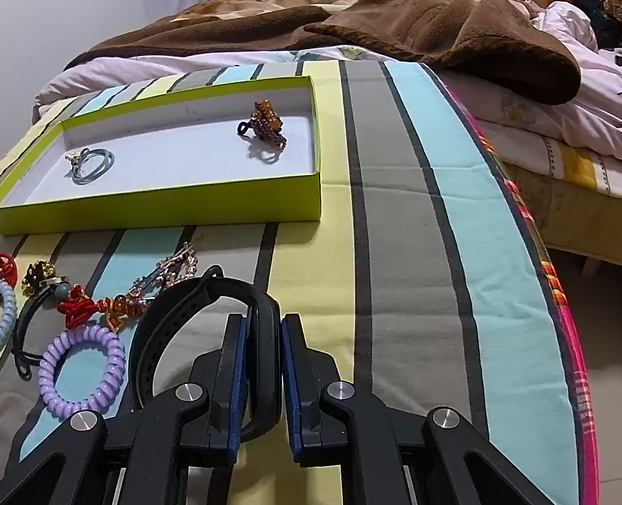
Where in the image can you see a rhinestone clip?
[167, 278]

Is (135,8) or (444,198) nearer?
(444,198)

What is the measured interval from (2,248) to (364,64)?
0.437 m

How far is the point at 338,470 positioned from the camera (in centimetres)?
11.2

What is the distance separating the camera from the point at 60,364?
0.139 m

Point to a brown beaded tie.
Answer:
(265, 124)

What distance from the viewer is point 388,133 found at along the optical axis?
0.860 feet

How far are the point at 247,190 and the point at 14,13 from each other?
60.85 inches

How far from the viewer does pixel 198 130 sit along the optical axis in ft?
0.922

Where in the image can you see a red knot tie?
[1,267]

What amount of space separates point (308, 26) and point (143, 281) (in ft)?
2.067

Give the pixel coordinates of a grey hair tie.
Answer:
[93, 163]

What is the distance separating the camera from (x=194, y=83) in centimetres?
35.8

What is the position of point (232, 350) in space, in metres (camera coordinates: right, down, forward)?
(-0.022, 0.028, 0.093)

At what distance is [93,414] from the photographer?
0.057 m

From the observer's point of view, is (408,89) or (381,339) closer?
(381,339)

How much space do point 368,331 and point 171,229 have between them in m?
0.134

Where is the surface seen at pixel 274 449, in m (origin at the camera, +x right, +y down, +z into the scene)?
(-0.012, 0.078, 0.119)

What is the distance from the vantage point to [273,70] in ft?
1.219

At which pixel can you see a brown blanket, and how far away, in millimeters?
(429,22), 491 millimeters

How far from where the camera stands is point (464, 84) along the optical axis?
463mm

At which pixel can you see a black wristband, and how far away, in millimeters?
(206,297), 126 millimeters

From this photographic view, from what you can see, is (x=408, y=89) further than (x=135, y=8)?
No
